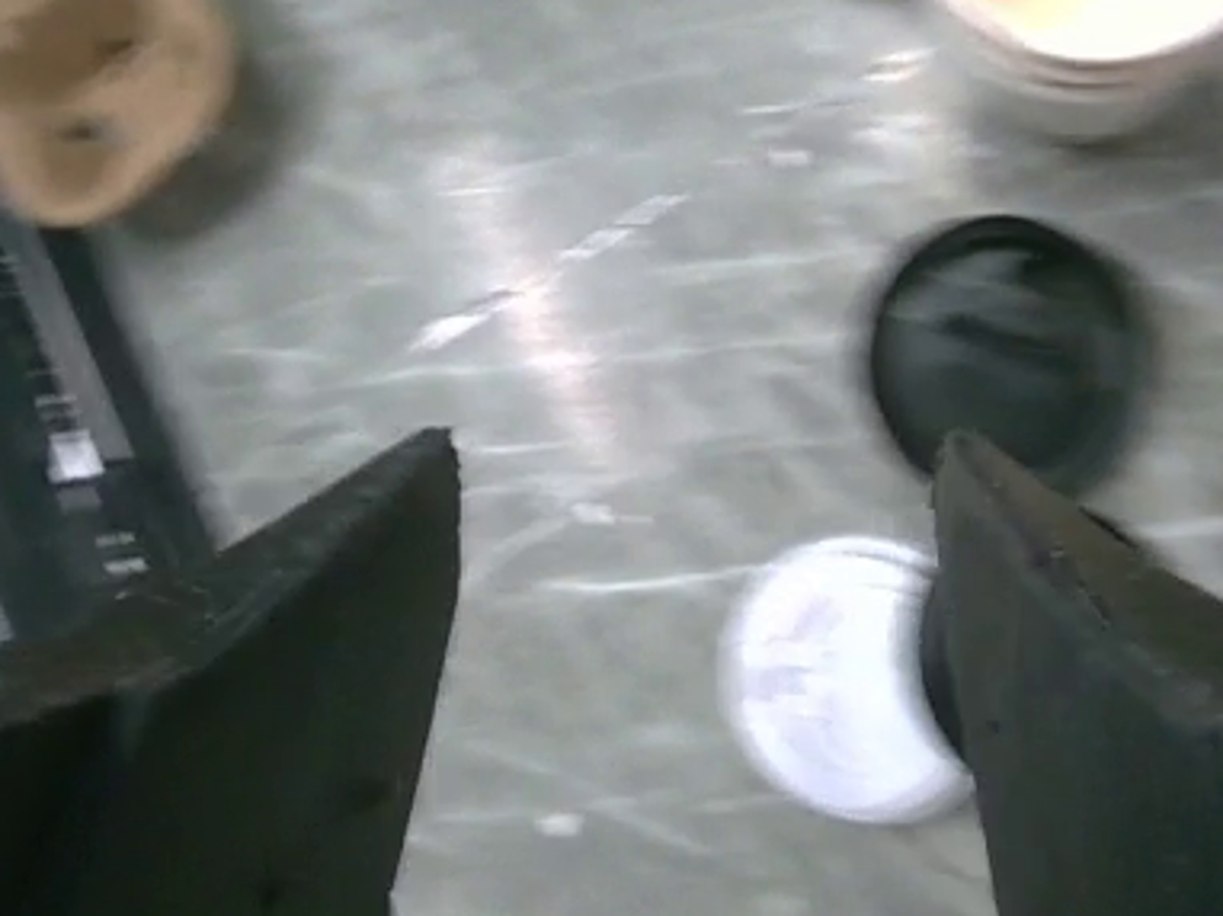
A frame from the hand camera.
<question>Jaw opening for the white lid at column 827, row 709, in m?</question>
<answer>I'd put it at 0.063 meters.</answer>
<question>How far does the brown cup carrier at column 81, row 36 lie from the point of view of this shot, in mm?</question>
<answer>491 millimeters, roughly.</answer>
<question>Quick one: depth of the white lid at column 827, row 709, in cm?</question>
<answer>Roughly 39.6 centimeters from the viewpoint.</answer>
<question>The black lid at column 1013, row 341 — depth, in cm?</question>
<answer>Roughly 41.2 centimeters from the viewpoint.</answer>
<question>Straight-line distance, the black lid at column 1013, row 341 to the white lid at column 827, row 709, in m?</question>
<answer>I get 0.132 meters.</answer>
